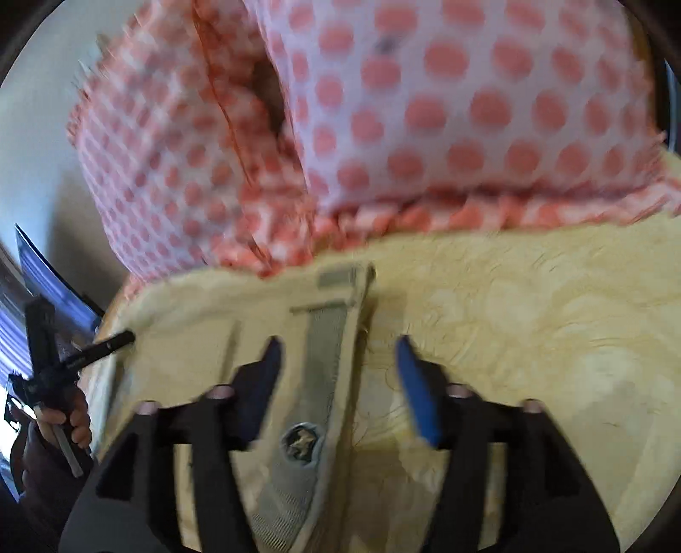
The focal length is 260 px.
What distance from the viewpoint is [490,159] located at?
0.471ft

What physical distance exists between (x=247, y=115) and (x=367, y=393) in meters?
0.307

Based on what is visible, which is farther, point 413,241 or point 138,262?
point 138,262

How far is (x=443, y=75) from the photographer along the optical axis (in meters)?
0.115

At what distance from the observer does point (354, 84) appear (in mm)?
143

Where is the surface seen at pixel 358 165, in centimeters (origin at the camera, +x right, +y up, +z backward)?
(1.4, 8.6, -18.8)

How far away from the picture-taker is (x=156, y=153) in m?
0.238

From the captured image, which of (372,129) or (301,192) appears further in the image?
(301,192)

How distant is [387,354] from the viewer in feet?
0.462

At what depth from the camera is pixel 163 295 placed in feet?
1.095

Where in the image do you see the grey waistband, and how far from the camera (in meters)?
[324,340], 0.132 meters

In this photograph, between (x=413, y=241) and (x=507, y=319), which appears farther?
(x=413, y=241)

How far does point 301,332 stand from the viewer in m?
0.144

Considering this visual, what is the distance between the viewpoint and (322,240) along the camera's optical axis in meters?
0.223

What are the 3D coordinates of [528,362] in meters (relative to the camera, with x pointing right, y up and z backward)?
(0.095, -0.043, -0.101)

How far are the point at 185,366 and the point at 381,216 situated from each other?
20.3 centimetres

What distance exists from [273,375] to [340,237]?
0.476 ft

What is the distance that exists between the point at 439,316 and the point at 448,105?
13.2 centimetres
